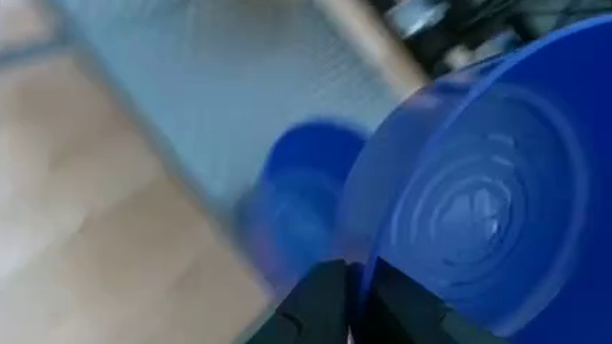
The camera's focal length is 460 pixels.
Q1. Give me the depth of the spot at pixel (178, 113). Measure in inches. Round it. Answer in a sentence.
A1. Measured from the camera, the spot at pixel (178, 113) is 11 inches away.

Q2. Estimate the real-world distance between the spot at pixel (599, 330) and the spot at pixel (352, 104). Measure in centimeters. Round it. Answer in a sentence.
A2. The 3D distance between the spot at pixel (599, 330) and the spot at pixel (352, 104) comes to 26 centimeters.

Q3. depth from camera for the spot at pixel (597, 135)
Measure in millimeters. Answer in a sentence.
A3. Measured from the camera, the spot at pixel (597, 135) is 139 millimeters away.

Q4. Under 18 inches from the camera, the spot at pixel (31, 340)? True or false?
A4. True.

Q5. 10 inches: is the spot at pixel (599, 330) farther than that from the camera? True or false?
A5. False.

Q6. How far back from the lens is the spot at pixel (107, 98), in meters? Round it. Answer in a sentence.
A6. Along the camera's viewing axis, the spot at pixel (107, 98) is 0.41 meters out.

